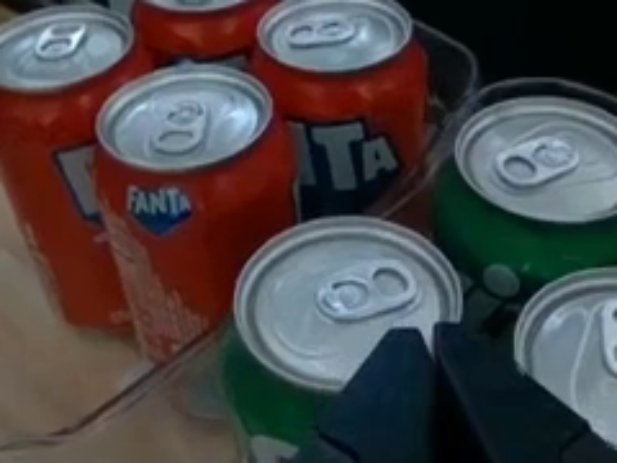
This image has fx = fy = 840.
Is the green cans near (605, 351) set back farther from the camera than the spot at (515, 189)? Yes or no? no
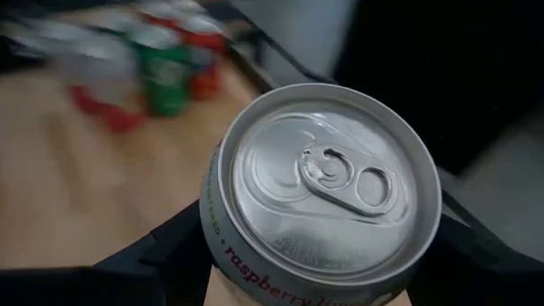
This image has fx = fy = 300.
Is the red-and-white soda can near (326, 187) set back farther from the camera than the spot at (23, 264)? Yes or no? no
